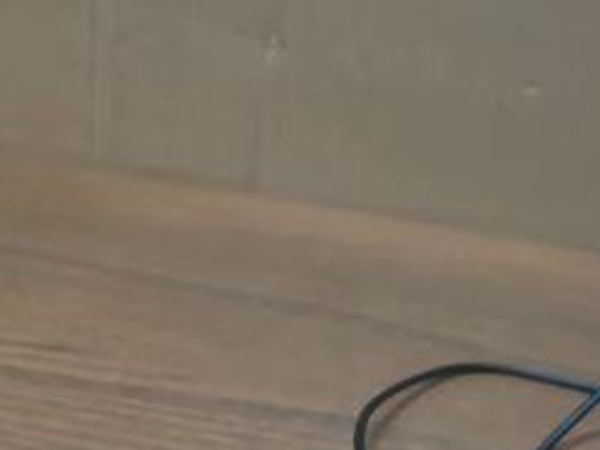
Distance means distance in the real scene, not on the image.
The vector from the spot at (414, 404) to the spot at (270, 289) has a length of 13 centimetres.
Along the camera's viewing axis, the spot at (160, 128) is 66 centimetres out.
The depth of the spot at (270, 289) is 51 centimetres.
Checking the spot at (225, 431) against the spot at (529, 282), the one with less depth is the spot at (225, 431).
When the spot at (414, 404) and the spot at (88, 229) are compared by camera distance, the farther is the spot at (88, 229).
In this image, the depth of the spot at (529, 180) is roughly 61 centimetres.
